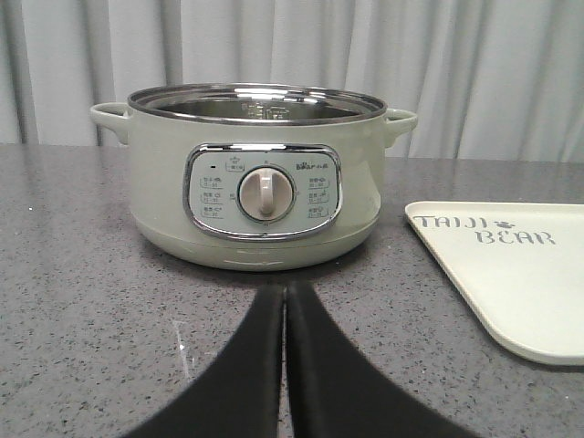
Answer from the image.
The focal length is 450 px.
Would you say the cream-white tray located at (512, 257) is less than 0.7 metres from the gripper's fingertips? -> yes
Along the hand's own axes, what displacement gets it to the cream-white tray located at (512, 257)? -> 0.218 metres right; 0.133 metres down; 0.265 metres forward
